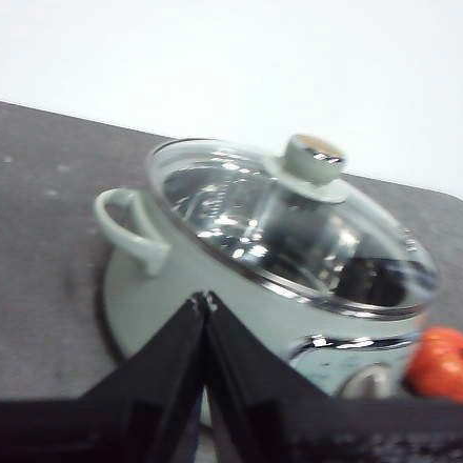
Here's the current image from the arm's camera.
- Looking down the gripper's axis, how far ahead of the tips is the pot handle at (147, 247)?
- 16.1 centimetres.
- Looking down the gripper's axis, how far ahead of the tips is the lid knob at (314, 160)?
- 21.6 centimetres.
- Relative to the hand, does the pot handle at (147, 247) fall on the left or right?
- Left.
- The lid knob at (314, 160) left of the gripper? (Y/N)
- N.
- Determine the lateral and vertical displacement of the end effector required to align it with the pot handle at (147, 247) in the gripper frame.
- Left by 3.5 centimetres / down by 5.6 centimetres.
